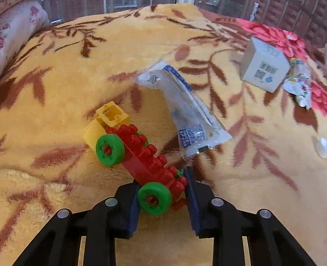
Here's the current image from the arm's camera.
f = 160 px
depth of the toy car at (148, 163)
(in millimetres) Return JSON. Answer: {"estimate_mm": 96}
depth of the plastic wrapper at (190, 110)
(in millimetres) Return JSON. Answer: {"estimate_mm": 152}
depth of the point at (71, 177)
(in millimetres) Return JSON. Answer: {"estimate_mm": 118}
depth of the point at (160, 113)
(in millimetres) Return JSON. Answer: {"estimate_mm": 169}
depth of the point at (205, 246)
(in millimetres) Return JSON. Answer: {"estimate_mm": 90}
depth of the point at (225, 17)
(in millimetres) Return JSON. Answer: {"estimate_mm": 421}
